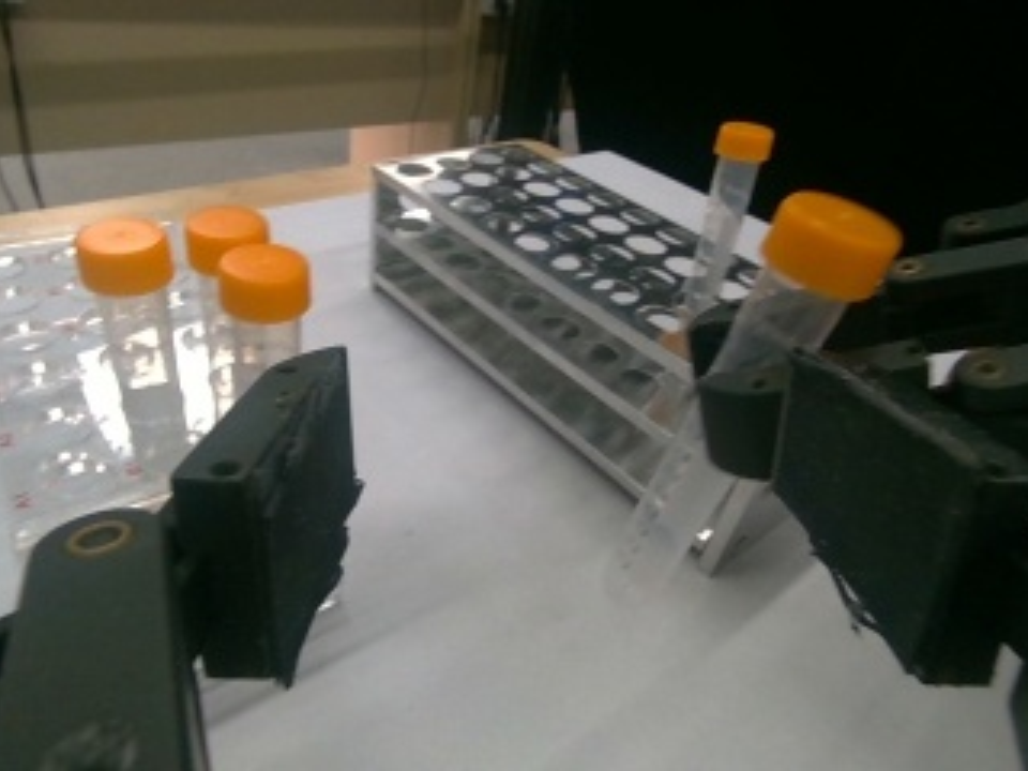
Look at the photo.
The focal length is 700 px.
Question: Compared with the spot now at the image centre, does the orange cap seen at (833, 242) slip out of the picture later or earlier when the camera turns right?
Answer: later

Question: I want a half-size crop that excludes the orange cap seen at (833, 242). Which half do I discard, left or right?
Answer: right

